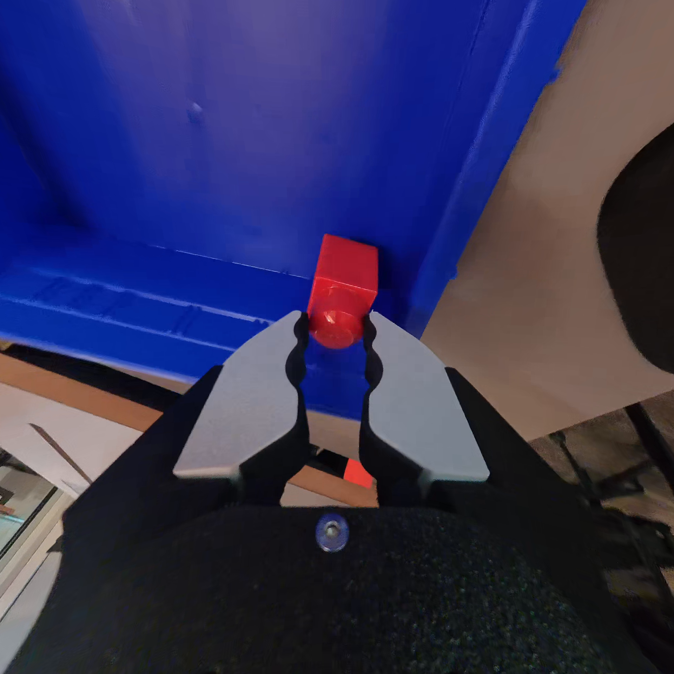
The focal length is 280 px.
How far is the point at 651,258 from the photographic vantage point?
0.147 m

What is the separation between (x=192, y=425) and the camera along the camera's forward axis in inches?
2.83

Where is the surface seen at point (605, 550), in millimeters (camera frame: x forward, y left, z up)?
(1210, -1150, -913)

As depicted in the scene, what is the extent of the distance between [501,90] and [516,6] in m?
0.020

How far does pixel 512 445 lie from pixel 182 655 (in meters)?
0.072

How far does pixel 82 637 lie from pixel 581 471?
2011 millimetres

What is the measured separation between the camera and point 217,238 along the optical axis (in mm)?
208

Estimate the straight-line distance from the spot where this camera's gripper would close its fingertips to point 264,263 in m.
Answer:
0.102

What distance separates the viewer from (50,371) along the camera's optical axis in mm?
364

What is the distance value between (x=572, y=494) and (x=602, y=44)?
2.053 metres

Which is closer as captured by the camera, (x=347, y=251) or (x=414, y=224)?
(x=347, y=251)

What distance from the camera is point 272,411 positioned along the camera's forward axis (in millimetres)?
76

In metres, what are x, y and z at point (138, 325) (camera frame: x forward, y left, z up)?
(0.177, 0.124, 0.007)

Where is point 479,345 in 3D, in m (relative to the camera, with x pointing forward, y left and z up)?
(0.236, -0.119, -0.007)

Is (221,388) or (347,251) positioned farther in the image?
(347,251)

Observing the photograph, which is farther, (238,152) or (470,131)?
(238,152)

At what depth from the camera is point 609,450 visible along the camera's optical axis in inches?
56.11

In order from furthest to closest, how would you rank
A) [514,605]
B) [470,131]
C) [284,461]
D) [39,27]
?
[39,27]
[470,131]
[284,461]
[514,605]

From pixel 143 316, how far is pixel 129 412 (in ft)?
0.878

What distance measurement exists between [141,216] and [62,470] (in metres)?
0.819

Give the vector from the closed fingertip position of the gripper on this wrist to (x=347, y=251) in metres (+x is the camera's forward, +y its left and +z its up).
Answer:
(0.008, -0.007, 0.036)

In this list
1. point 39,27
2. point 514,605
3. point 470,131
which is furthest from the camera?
point 39,27

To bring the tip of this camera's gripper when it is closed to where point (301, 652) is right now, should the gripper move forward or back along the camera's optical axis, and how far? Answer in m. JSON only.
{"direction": "back", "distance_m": 0.106}

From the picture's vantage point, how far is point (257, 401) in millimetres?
79

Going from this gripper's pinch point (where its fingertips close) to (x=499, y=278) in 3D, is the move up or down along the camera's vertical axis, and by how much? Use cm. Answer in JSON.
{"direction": "up", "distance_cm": 3.0}

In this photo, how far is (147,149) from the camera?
17.2 cm

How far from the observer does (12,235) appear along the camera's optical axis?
0.631 feet
